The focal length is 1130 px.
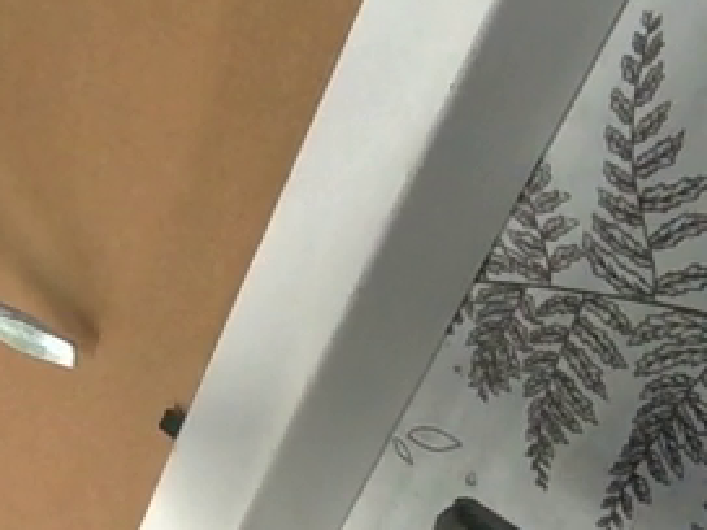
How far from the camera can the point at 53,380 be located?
0.644ft

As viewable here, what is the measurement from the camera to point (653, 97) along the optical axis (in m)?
0.15

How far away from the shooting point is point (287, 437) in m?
0.15

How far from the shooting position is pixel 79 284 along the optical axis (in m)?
0.19

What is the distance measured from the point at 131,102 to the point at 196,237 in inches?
1.04

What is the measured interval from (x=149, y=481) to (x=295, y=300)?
49mm

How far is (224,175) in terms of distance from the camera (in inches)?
6.50

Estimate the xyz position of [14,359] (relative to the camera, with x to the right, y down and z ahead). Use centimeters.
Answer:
(-6.4, 1.8, 20.5)

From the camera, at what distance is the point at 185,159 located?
17.1 centimetres

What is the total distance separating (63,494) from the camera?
7.69 inches

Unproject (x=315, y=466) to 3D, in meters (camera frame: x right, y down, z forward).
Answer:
(-0.006, 0.030, 0.164)

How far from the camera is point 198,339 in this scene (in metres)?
0.17

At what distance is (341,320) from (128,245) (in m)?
0.05

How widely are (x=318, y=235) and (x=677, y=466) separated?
0.176 ft

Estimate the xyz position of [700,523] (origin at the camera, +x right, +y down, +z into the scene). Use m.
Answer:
(0.042, 0.032, 0.142)

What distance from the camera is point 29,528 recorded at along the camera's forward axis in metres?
0.20

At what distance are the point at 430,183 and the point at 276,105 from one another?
2.8cm
